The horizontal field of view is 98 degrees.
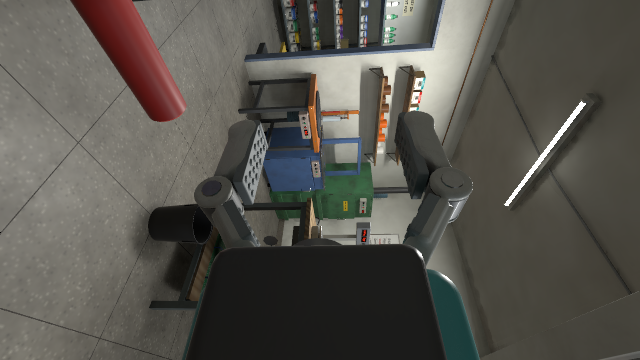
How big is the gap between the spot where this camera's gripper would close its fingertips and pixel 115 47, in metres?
0.106

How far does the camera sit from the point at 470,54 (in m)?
3.009

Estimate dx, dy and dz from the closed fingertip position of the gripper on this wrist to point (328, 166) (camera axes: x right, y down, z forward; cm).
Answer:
(12.7, -19.0, 418.2)

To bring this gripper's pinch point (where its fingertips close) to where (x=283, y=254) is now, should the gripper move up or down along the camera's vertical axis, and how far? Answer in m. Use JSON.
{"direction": "down", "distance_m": 0.029}

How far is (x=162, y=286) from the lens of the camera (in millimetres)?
1645

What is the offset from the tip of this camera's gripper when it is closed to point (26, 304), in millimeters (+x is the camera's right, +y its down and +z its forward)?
(-996, 439, 825)

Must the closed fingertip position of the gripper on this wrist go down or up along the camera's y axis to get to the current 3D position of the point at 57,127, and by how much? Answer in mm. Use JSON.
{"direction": "up", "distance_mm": 182}

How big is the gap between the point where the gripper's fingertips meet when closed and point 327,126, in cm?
378.3

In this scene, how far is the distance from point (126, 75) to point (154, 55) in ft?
0.055

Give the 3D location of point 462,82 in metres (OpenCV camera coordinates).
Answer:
(1.665, -1.139, 3.263)

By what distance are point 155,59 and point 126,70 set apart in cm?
1.4

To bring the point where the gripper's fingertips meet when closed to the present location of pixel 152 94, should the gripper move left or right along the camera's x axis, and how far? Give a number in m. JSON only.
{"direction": "left", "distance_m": 0.092}

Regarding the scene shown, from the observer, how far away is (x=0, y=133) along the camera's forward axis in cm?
88.4

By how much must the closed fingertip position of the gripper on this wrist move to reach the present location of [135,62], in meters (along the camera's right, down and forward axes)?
(-0.092, -0.038, 0.015)

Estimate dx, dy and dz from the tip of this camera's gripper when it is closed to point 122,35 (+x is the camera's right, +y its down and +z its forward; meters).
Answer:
(-0.092, -0.046, 0.006)

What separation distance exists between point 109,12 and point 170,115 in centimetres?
5.3

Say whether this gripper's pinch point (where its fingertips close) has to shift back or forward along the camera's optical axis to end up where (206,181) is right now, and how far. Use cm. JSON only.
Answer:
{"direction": "back", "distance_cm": 2.2}

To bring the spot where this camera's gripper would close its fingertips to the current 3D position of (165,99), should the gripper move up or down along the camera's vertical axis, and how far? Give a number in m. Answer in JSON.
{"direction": "up", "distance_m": 0.026}

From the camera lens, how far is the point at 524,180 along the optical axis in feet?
7.967

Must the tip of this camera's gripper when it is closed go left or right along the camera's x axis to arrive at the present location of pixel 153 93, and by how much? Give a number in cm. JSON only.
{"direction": "left", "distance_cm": 9.1}
